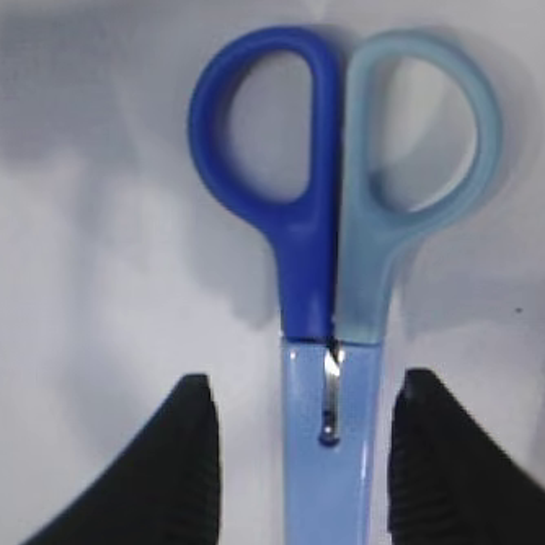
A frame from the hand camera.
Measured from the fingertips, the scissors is three centimetres away.
